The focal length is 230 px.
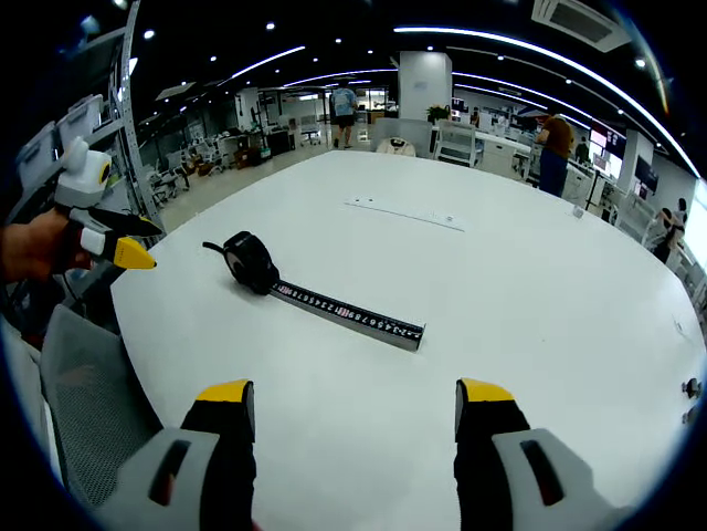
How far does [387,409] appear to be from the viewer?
0.684 feet

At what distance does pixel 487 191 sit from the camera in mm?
653

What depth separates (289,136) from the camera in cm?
450.0

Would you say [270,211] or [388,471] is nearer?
[388,471]

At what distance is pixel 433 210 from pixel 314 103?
623.2 centimetres

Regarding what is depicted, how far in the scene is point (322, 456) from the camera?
0.172 metres

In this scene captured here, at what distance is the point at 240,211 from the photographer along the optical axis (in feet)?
1.921

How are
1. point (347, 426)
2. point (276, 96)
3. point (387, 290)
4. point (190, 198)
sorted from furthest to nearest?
point (276, 96) > point (190, 198) > point (387, 290) > point (347, 426)

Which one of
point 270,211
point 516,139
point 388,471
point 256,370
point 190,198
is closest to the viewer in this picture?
point 388,471

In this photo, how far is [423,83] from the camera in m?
4.008

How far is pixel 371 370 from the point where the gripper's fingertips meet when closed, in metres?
0.129

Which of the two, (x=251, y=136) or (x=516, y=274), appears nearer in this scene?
(x=516, y=274)

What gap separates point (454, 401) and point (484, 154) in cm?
316.0

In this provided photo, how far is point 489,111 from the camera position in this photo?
4.207 meters

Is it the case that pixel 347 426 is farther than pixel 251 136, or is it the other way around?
pixel 251 136

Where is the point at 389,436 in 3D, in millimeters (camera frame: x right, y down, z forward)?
(31, 159, 186)

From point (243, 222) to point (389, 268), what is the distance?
1.272 feet

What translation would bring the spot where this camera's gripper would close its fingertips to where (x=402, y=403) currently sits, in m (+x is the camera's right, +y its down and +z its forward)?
(0.043, 0.073, 0.088)

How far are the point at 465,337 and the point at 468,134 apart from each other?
2.858 meters

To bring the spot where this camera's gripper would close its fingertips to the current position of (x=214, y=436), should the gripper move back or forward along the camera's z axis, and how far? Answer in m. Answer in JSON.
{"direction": "back", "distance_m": 0.076}

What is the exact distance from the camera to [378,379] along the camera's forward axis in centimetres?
23.6

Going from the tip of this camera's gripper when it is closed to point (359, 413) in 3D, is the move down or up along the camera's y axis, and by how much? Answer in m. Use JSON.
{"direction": "down", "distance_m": 0.080}

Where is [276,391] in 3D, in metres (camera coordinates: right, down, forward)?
(-0.090, 0.131, 0.225)

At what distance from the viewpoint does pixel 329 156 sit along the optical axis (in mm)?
1009

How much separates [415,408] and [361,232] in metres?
0.338

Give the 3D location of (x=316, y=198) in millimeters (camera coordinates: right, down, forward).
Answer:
(-112, -202, 608)

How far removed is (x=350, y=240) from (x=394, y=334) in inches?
8.96
